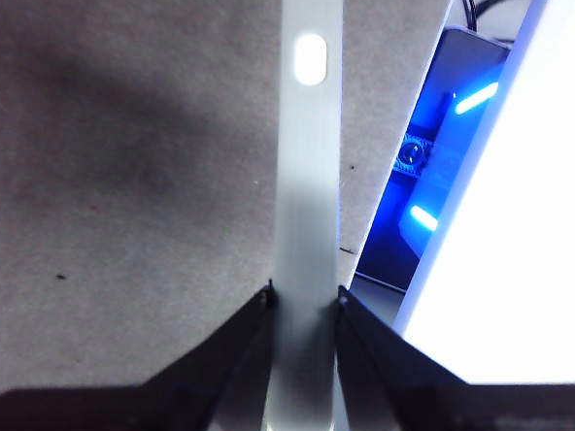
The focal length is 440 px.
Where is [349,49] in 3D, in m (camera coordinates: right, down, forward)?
(0.033, -0.089, 0.233)

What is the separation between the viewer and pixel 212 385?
78mm

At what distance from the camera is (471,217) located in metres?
0.247

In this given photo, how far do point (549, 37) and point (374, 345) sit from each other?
22.5 cm

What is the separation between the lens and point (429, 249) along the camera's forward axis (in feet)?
0.869

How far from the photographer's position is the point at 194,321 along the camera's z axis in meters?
0.253

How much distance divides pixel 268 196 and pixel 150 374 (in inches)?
4.84

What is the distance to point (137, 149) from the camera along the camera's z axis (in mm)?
241

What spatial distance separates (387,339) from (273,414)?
41 mm

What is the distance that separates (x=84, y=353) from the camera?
0.840ft

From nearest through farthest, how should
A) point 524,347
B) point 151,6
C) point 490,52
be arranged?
point 151,6, point 524,347, point 490,52

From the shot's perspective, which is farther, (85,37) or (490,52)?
(490,52)

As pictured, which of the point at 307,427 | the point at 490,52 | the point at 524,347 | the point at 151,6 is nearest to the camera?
the point at 307,427

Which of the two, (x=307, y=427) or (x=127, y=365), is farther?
(x=127, y=365)

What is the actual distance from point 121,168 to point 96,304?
0.078m

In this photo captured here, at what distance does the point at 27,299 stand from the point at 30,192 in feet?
0.196

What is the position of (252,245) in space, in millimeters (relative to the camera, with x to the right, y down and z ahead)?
(-20, 17, 247)

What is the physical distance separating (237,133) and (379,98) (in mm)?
79

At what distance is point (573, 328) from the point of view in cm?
25.5

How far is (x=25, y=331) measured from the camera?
0.255 meters

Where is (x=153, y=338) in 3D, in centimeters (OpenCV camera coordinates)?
(-7.6, 7.0, 25.5)

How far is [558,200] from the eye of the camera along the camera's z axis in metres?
0.245

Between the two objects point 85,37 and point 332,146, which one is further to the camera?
point 85,37
